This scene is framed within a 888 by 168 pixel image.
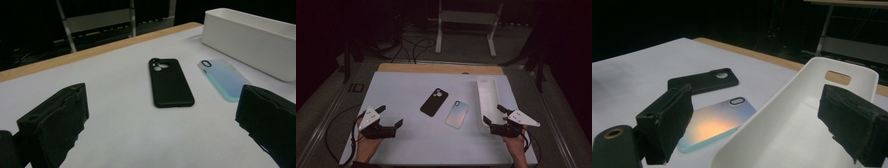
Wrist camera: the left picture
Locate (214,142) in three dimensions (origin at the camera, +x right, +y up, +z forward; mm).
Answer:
(101, -88, 229)

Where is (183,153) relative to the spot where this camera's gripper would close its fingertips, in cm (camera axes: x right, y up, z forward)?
(4.0, -9.1, 10.2)

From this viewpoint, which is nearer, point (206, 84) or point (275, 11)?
point (206, 84)

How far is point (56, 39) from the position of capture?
1747 mm

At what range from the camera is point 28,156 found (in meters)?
0.058

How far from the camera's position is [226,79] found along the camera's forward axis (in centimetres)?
34.9

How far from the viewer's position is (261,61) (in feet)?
1.182

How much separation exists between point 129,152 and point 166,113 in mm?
94

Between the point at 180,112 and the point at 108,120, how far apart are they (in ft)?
0.417

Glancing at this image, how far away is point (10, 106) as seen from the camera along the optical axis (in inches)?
11.01

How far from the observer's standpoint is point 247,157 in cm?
21.1

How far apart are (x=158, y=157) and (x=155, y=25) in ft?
8.252

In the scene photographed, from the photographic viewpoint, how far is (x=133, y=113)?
0.891ft

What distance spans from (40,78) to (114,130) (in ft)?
0.768

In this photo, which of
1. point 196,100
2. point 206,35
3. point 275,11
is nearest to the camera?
point 196,100

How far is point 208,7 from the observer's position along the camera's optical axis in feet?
4.005

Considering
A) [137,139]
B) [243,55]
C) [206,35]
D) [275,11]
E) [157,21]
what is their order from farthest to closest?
1. [157,21]
2. [275,11]
3. [206,35]
4. [243,55]
5. [137,139]

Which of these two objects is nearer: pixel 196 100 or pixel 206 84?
pixel 196 100

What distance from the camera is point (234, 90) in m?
0.321

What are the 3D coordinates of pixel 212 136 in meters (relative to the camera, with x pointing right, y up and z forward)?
(0.101, -0.082, 0.235)

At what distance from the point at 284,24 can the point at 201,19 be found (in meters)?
1.047

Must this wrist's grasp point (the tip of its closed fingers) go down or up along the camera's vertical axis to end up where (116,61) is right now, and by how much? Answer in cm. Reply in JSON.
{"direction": "up", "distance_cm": 6.9}

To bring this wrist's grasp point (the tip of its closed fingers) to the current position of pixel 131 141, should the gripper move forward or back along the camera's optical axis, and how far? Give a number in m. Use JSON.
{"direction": "forward", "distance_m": 0.116}

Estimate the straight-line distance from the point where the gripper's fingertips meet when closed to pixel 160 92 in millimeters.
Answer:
186

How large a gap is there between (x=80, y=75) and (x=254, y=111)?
0.355m

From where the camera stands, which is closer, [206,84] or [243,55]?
[206,84]

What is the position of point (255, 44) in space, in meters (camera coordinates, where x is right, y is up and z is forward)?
(0.255, 0.094, 0.356)
